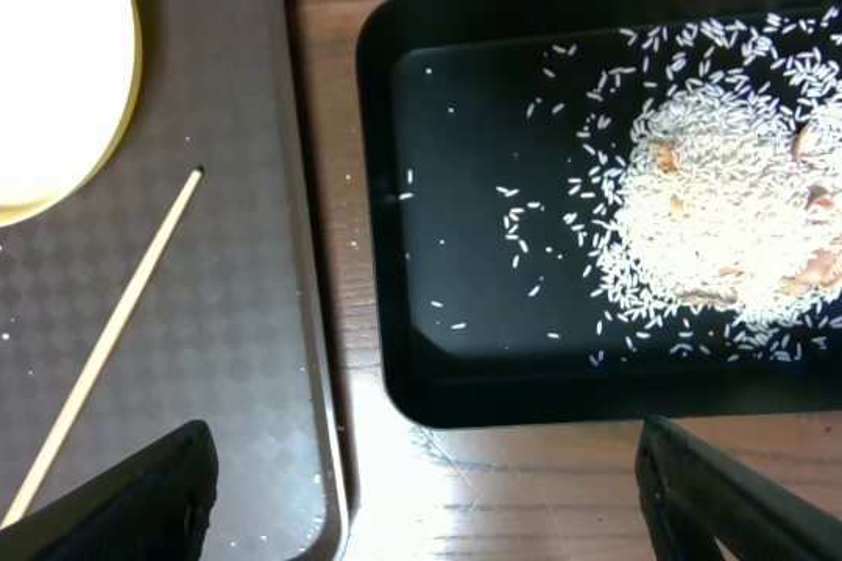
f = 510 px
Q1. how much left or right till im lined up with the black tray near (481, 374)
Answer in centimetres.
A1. 3.2 to the right

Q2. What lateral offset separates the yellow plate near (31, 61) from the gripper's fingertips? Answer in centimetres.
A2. 20.1 to the left

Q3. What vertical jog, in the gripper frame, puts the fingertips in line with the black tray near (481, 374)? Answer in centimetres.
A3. 8.3 down

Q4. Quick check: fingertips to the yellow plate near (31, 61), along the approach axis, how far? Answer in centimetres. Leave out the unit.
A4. 20.9

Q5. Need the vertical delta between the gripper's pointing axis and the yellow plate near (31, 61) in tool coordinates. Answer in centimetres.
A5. 6.6 up

